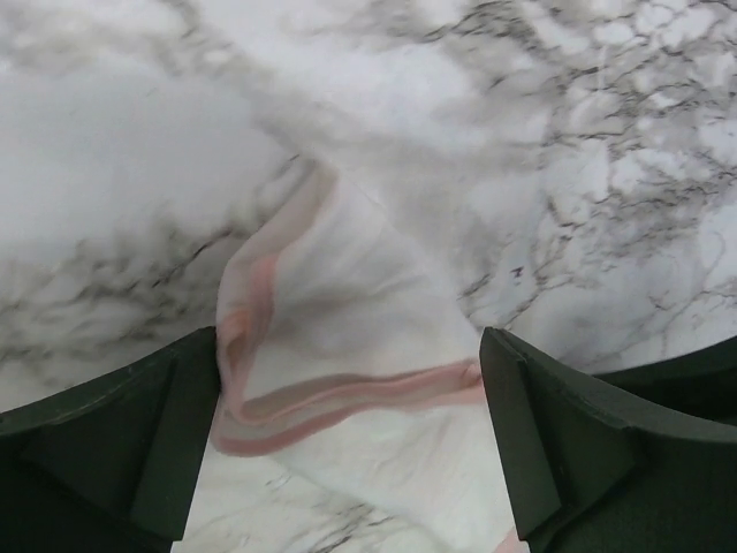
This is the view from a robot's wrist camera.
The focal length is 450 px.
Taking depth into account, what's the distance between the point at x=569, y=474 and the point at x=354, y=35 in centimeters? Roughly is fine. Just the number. 14
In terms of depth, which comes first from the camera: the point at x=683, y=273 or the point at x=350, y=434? point at x=350, y=434
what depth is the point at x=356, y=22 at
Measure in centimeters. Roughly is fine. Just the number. 14
